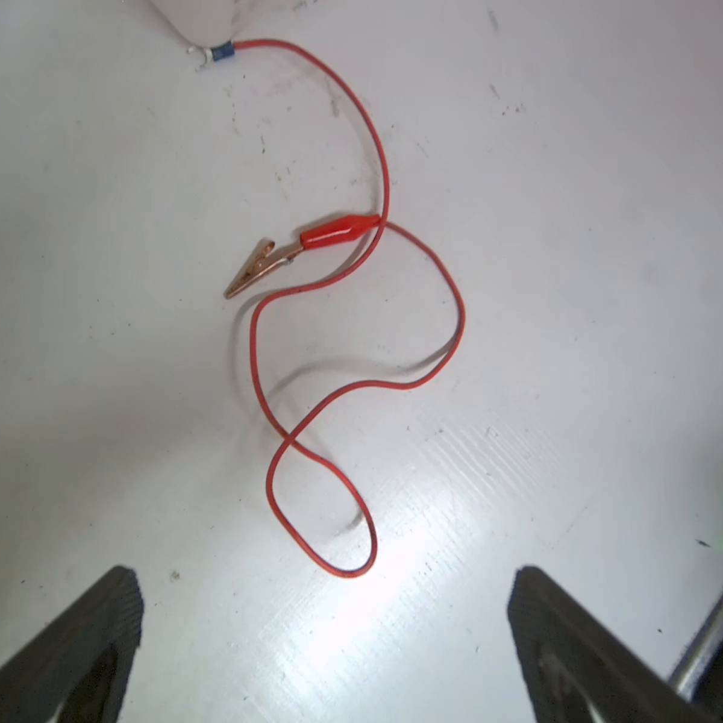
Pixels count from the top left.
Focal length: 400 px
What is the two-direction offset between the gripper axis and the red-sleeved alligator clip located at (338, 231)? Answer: 0.8 centimetres to the right, 5.1 centimetres up.
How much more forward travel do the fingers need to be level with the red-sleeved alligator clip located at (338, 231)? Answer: Approx. 14.8 centimetres.
